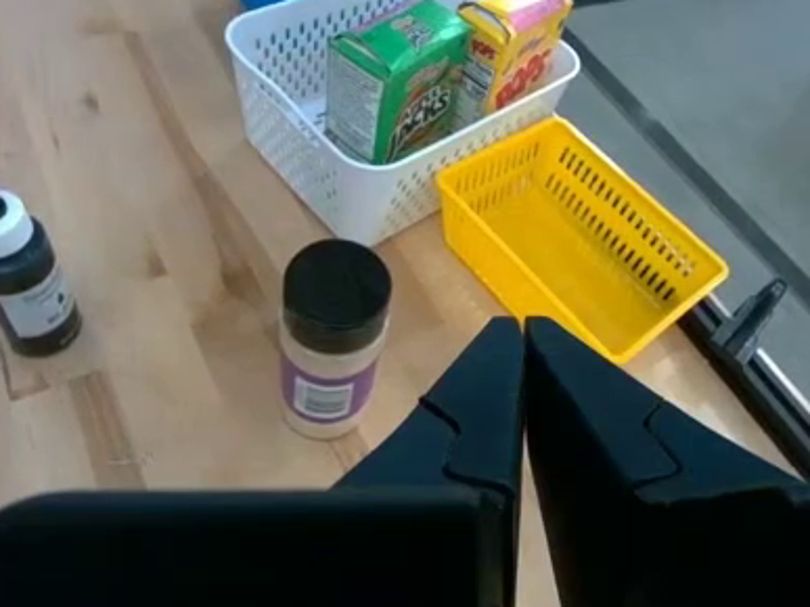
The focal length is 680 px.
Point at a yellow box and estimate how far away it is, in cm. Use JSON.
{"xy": [513, 17], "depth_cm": 38.4}
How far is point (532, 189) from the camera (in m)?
0.48
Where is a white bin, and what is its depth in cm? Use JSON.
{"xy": [371, 199], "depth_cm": 38.3}
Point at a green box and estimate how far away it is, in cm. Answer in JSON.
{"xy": [394, 70], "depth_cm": 34.3}
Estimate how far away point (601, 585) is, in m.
0.07
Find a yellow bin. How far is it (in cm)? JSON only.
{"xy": [589, 260], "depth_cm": 45.4}
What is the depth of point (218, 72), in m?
0.50
